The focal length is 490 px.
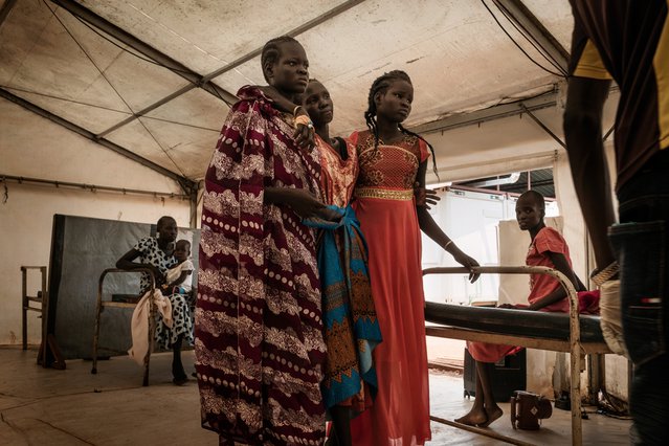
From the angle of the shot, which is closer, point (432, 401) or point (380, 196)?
point (380, 196)

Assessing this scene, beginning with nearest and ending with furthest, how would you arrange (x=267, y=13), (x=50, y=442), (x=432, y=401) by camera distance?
(x=50, y=442) → (x=432, y=401) → (x=267, y=13)

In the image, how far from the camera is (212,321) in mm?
1788

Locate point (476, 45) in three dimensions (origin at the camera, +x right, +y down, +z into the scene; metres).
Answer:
(1.32, -1.64, 4.56)

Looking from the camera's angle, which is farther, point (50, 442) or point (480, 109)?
point (480, 109)

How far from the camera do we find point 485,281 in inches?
522

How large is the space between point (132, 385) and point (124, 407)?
0.96 meters

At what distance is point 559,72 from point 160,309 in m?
4.36

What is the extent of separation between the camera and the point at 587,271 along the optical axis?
458 centimetres

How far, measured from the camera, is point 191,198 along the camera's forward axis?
10.6m

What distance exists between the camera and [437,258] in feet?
40.7

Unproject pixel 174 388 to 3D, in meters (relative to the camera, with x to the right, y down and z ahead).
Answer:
(-1.44, 1.49, 4.42)

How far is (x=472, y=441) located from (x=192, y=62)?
18.1 ft

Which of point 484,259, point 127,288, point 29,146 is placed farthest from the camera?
point 484,259

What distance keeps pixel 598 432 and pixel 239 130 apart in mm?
3264

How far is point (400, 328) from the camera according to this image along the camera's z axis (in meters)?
2.24

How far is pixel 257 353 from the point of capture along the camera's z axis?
5.66 feet

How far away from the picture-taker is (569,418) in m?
3.90

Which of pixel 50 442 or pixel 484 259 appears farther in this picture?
pixel 484 259

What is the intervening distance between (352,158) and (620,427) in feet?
9.84

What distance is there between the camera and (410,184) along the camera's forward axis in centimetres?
242

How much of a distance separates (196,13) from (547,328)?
190 inches

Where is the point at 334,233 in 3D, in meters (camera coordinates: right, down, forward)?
(0.00, 0.05, 2.11)
